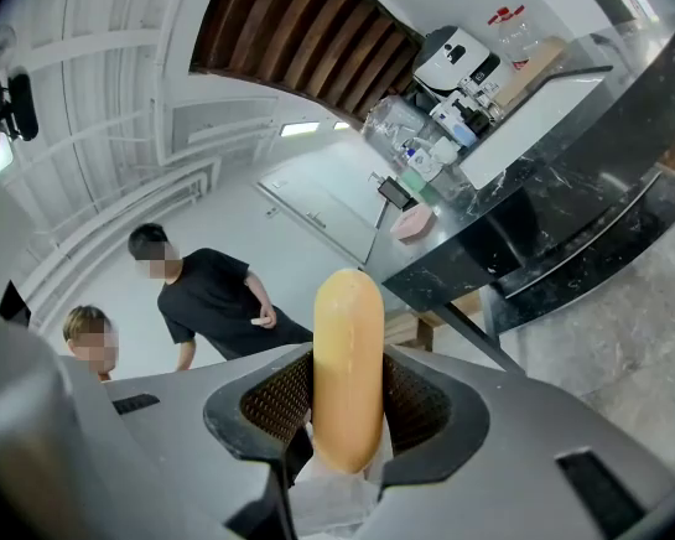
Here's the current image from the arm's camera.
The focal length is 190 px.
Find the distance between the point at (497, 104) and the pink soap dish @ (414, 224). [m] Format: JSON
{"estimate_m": 0.5}
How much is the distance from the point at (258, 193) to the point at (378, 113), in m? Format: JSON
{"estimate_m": 1.8}
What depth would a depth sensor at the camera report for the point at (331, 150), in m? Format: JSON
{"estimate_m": 3.9}
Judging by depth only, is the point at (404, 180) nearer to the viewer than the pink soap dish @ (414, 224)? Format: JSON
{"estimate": false}
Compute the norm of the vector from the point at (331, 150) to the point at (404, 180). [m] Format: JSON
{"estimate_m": 4.1}
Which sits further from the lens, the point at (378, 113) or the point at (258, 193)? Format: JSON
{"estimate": "point at (258, 193)"}
